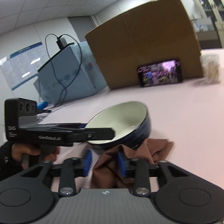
**What is the depth value of the spot at [213, 149], in m? Answer in a sentence.**
I'd say 0.140m.

**Compute the depth difference, the spot at [28, 94] minus the spot at [212, 141]. Use m. Answer in a sentence.**
The gap is 2.291m.

**0.5m — is the spot at [60, 101] closer than that to the camera? (Y/N)**
N

**In this picture, how far from the camera is the spot at [170, 36], in m? Answer in a sentence.**
The depth is 0.344m.

**Is the spot at [142, 103] nearer to the camera than the spot at [104, 105], or the other way round? Answer in a sentence.**
The spot at [142, 103] sits closer.

**how far apart the spot at [28, 94] and the spot at [170, 36]
Use m. Answer in a sentence.**
The distance is about 2.943m.

